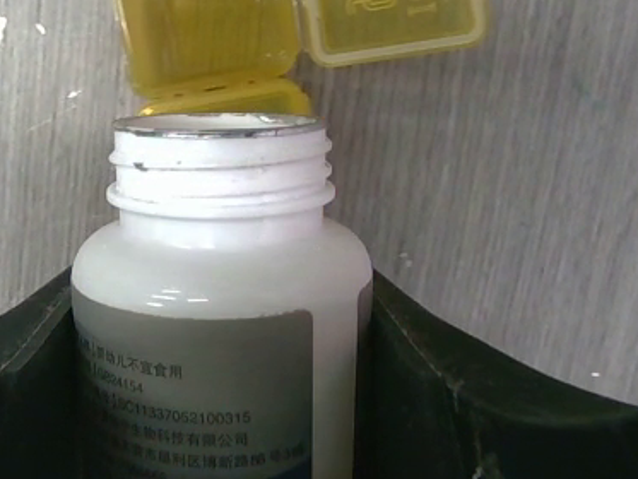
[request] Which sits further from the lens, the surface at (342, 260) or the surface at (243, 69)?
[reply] The surface at (243, 69).
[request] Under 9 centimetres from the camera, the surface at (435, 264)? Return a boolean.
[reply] False
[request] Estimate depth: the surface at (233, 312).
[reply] Approximately 9.2 centimetres.
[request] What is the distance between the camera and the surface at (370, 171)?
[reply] Approximately 18.9 centimetres.
